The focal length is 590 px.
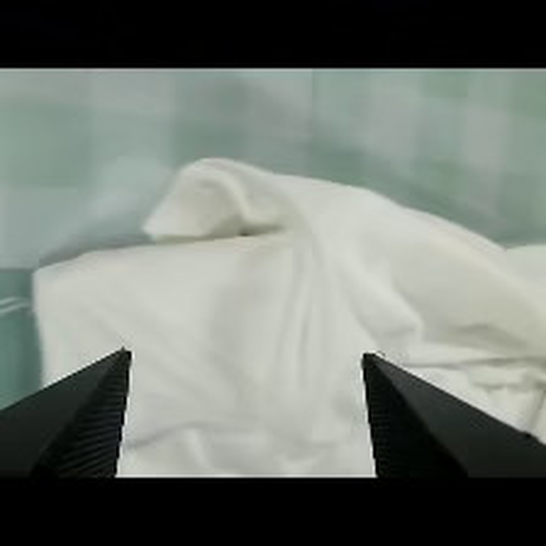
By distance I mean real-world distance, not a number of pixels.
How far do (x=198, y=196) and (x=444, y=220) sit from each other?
0.172 m

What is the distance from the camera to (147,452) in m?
0.316

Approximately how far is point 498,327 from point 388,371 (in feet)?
1.161

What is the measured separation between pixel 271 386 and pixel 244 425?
1.08 inches

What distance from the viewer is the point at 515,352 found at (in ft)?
1.442

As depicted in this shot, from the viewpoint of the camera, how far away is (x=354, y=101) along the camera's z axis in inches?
13.07

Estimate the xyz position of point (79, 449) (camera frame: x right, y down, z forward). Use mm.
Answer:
(-27, 26, 90)

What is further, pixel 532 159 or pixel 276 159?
pixel 532 159

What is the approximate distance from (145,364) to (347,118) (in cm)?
17.7

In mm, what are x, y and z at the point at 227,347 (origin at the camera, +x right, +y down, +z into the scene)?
(-15, 36, 326)

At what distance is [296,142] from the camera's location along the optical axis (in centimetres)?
32.0

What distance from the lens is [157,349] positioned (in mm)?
307

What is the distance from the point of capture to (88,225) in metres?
0.278

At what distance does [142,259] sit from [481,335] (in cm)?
25.7

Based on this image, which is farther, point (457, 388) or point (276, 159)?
point (457, 388)

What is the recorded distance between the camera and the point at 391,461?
10.2 cm

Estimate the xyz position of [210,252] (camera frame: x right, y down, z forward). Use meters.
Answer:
(-0.023, -0.016, 0.310)

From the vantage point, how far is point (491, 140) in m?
0.388

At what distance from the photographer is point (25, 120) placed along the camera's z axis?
25.7 centimetres

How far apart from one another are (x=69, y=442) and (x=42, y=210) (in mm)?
204
